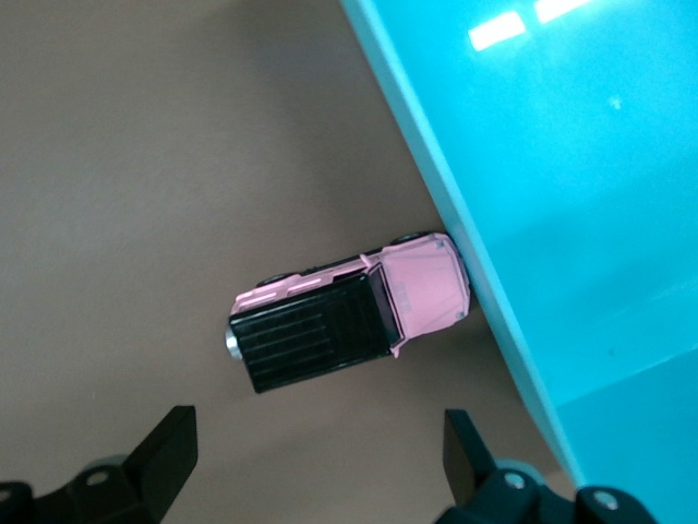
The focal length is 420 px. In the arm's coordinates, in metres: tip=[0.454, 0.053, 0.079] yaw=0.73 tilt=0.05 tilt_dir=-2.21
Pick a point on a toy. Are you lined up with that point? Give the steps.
Toy: at (319, 321)
Going straight down, the gripper lands at: (333, 372)
Error right in the picture ~ -0.005 m
Error up in the picture ~ 0.032 m
Picture right, in the arm's axes = (cos(yaw), sin(yaw)) = (cos(0.73), sin(0.73)) = (0.745, 0.667)
Picture up, in the arm's axes = (-sin(yaw), cos(yaw)) = (-0.667, 0.745)
Move = error right * picture right + error up * picture up = -0.005 * (0.745, 0.667) + 0.032 * (-0.667, 0.745) = (-0.025, 0.021) m
Target = tip + move = (0.454, 0.053) + (-0.025, 0.021) = (0.429, 0.074) m
Length of the move = sqrt((-0.025)**2 + 0.021**2) = 0.033 m
Lined up (within 0.02 m)? 0.033 >= 0.02, so no
